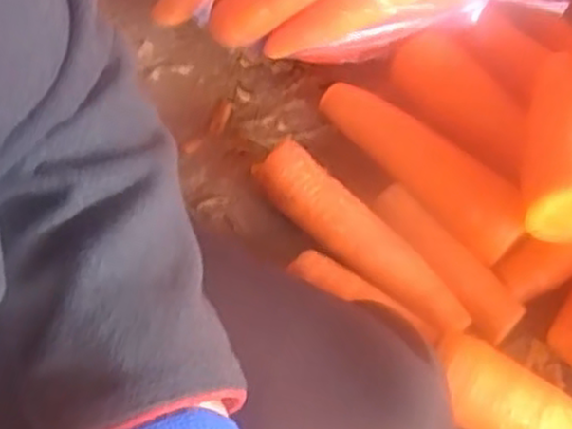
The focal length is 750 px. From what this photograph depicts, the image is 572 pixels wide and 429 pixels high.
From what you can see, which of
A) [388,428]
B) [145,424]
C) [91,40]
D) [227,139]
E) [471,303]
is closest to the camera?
[145,424]

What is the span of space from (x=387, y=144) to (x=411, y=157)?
2.3 centimetres

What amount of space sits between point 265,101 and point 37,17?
40.8cm

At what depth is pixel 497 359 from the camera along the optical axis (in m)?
0.49

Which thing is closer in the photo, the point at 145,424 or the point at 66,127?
the point at 145,424

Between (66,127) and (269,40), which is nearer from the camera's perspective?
(66,127)

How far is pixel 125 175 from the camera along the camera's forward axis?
312 mm

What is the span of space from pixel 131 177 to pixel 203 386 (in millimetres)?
92

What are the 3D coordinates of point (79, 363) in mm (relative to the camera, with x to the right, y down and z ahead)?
(-78, 56, 278)

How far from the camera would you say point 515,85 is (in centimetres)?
64.9

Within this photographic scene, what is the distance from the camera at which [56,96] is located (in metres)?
0.30

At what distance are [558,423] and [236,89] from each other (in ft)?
1.21

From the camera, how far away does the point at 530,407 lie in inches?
18.36

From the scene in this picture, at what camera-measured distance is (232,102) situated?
650mm

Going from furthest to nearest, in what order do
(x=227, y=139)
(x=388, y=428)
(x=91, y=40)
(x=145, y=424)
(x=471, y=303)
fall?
(x=227, y=139) → (x=471, y=303) → (x=388, y=428) → (x=91, y=40) → (x=145, y=424)

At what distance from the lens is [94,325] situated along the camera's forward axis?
278 millimetres

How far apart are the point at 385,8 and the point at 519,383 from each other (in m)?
0.28

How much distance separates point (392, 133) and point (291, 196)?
0.348 ft

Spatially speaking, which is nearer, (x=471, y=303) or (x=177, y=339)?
(x=177, y=339)

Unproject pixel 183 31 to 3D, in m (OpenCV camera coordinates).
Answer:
(-0.094, -0.167, 0.699)

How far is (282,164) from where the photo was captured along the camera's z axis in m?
0.57

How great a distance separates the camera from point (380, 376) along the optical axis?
1.367 ft

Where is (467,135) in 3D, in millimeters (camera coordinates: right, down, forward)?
(140, -61, 603)
